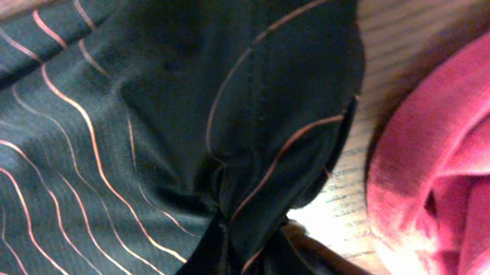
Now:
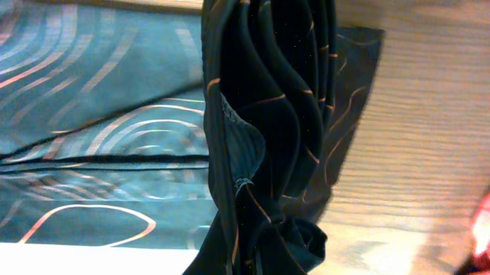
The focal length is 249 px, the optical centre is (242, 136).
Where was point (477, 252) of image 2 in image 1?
out of view
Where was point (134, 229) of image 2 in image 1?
out of view
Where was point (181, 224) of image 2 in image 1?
out of view
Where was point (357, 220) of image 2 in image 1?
out of view
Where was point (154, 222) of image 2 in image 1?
out of view
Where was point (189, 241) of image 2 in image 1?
out of view
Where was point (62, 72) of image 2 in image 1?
out of view
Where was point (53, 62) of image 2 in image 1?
out of view
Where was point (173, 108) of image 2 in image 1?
out of view
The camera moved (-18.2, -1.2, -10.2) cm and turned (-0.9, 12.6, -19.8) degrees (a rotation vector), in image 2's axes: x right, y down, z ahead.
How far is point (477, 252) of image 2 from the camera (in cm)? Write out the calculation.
Match in image 1: out of view, so can't triangulate
Depth by eye ≈ 22.6 cm
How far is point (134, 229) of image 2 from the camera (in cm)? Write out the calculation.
Match in image 1: out of view, so can't triangulate
Depth by eye ≈ 21.0 cm
